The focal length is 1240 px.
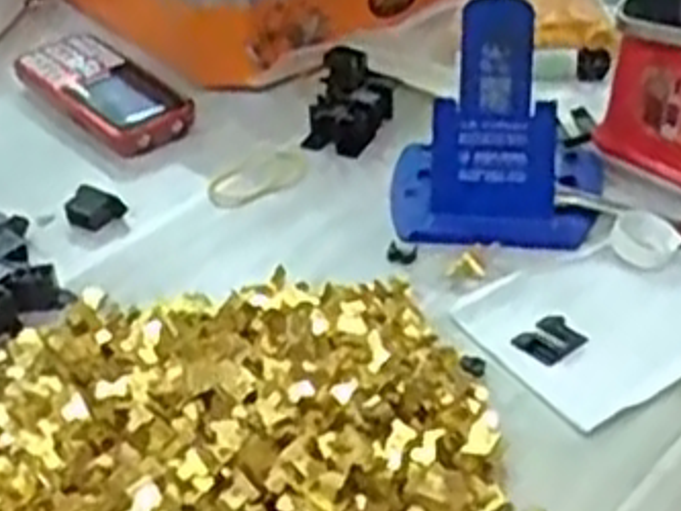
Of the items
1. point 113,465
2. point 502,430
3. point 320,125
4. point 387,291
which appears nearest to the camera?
point 113,465

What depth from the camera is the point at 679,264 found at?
0.556 meters

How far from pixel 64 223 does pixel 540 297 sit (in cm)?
23.7

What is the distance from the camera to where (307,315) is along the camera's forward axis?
1.662 feet

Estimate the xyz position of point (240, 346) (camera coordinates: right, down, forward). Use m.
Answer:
(-0.039, 0.035, 0.482)

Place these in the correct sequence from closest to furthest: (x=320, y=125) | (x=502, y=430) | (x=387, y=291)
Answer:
(x=502, y=430) → (x=387, y=291) → (x=320, y=125)

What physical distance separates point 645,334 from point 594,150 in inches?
5.74

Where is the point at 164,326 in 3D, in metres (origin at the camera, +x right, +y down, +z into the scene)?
(-0.071, 0.029, 0.505)

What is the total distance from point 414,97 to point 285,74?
0.075 m

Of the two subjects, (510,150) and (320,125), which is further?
(320,125)

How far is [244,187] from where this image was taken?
629 mm

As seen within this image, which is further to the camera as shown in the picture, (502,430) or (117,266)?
(117,266)

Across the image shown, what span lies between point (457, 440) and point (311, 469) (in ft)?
0.224

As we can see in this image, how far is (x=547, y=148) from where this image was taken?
59.2cm

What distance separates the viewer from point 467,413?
1.564ft

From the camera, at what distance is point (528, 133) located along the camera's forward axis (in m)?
0.583

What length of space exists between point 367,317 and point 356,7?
0.282 metres

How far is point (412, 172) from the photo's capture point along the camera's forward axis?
0.629m

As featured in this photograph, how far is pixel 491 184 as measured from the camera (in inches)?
23.28

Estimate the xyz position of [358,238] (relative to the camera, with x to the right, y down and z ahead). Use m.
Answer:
(0.009, -0.008, 0.591)

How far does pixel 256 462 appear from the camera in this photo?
413mm

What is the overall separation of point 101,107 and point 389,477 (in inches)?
13.41

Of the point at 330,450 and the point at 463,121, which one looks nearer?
the point at 330,450
